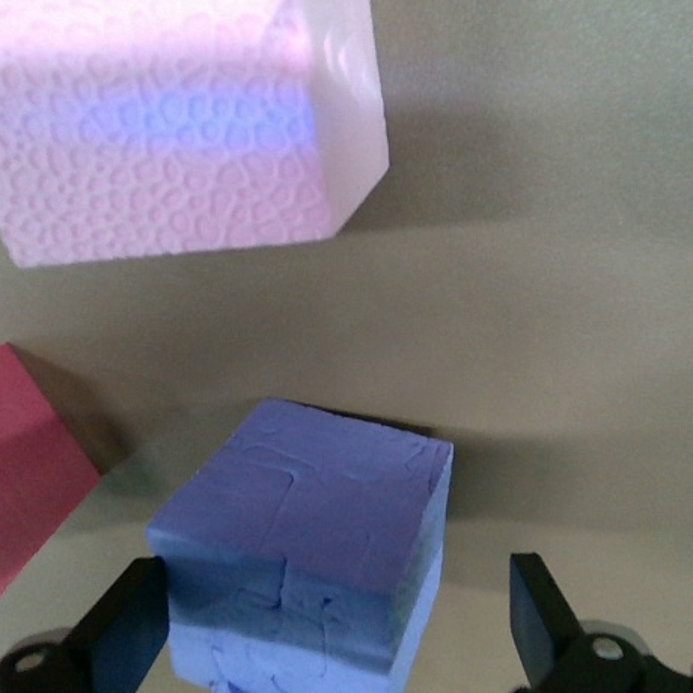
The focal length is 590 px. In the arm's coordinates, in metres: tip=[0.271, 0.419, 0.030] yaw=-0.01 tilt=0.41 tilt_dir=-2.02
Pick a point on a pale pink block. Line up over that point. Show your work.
Pale pink block: pixel (145, 121)
Where the gripper would land: (340, 562)
Gap right in the picture ≈ -0.018 m
Gap up in the picture ≈ 0.120 m
Picture right, in the arm's axes = (cos(yaw), sin(yaw)) = (cos(-0.01), sin(-0.01)) = (1.000, -0.010)
Picture up, in the arm's axes = (-sin(yaw), cos(yaw)) = (0.010, 1.000)
Move = gap right × picture right + gap up × picture up = -0.018 × (1.000, -0.010) + 0.120 × (0.010, 1.000) = (-0.017, 0.120) m
Target = tip + move = (0.271, 0.419) + (-0.017, 0.120) = (0.254, 0.539) m
Distance to move = √((-0.017)² + 0.120²) = 0.121 m
Lined up before the move (within 0.02 m)? 0.121 ≥ 0.02, so no
